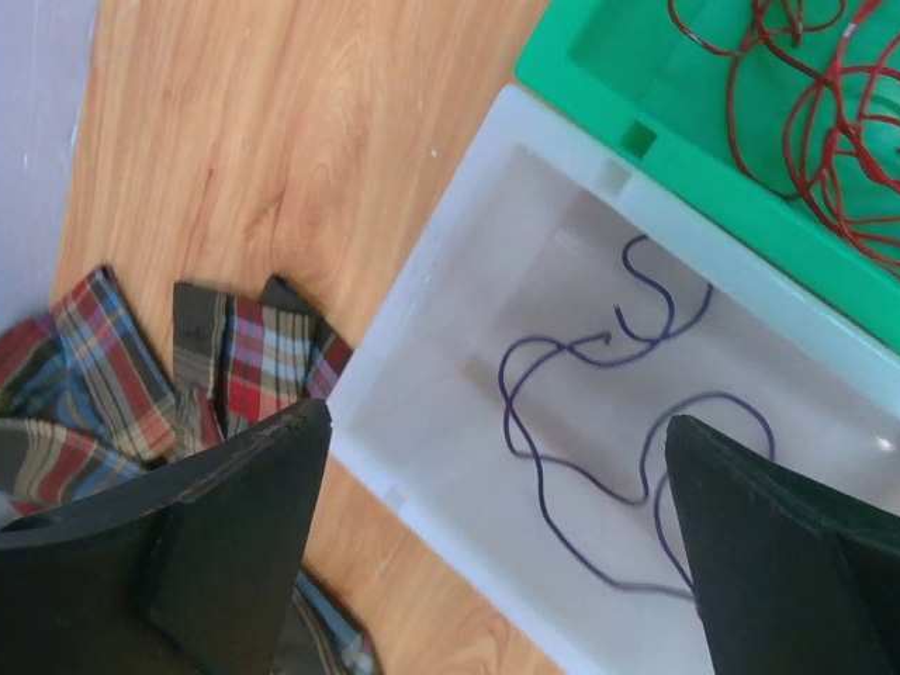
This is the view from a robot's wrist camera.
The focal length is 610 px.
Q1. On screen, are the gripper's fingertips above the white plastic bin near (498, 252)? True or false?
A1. False

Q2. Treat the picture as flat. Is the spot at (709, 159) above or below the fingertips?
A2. Above

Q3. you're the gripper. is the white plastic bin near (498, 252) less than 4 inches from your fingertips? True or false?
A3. True

